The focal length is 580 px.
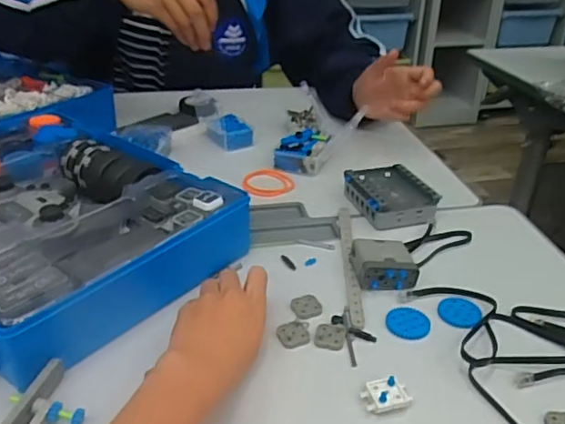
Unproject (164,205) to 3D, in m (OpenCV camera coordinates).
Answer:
(-0.117, -0.007, 0.574)

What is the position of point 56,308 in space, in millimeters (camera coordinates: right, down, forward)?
(-169, 73, 439)

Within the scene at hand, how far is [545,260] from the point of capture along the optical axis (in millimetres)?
601

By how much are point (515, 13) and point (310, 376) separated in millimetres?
2383

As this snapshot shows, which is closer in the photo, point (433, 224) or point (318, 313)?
point (318, 313)

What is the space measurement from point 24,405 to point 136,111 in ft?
2.736

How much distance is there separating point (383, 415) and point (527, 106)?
0.991 m

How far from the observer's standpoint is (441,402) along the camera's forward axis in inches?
17.34

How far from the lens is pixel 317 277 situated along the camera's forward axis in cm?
57.3

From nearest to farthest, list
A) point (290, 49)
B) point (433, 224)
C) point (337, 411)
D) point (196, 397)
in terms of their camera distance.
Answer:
point (196, 397), point (337, 411), point (433, 224), point (290, 49)

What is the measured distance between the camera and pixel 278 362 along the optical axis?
47.3 centimetres

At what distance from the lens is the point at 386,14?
2286 mm

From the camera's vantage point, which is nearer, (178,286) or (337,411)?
(337,411)

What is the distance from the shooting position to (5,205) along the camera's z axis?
581mm

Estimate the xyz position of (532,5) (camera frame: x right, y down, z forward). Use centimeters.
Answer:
(103.1, -85.3, 237.8)

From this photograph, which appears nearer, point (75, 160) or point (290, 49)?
point (75, 160)

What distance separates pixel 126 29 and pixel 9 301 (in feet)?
2.172

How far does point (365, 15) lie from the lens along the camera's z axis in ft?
7.564

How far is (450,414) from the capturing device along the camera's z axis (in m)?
0.430

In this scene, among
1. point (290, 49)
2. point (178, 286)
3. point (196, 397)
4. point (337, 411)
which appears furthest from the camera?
point (290, 49)

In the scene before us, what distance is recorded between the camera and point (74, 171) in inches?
26.03

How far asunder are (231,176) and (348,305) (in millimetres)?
327

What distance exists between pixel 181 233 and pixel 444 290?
0.254m
